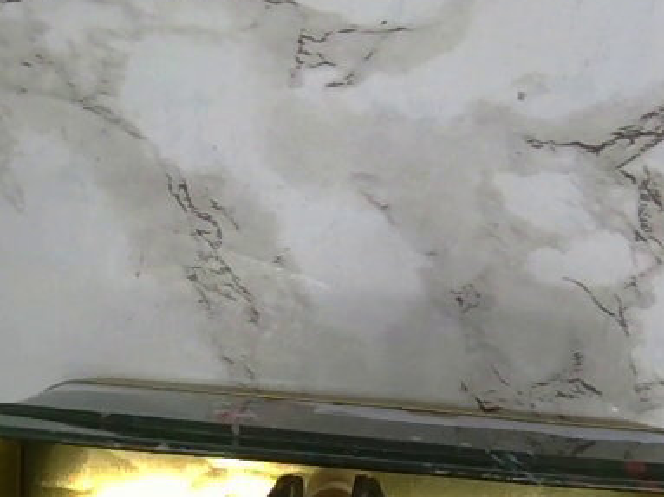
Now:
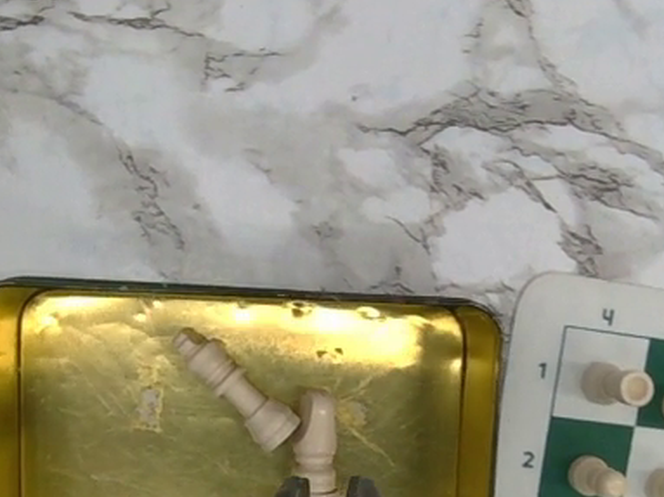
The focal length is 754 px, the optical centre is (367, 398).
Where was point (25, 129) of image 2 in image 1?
[35, 145]
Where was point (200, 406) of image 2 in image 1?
out of view
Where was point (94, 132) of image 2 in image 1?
[133, 150]
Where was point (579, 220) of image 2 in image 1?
out of view
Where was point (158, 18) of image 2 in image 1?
out of view
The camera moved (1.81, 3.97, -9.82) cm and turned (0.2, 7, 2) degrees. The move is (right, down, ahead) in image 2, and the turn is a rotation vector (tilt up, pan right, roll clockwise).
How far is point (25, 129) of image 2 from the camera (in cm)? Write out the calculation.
Match in image 1: (35, 145)
Lens distortion: small
With the camera's turn undone = (35, 145) rotated by (-0.2, -7, -2) degrees = (-91, 146)
Shift in x = -91 - 25 = -116 px
Pixels from centre = -91 - 367 = -458 px
Depth = (focal length · move right - pixels from centre · move ahead) / shift = (754 · 1.81 - (-458) · (-9.82)) / (-116) = (1364.74 - 4497.56) / (-116) = -3132.82 / (-116) = 27.0 cm
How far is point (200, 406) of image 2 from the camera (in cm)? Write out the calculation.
Match in image 1: out of view, so can't triangulate
Depth ≈ 29.0 cm
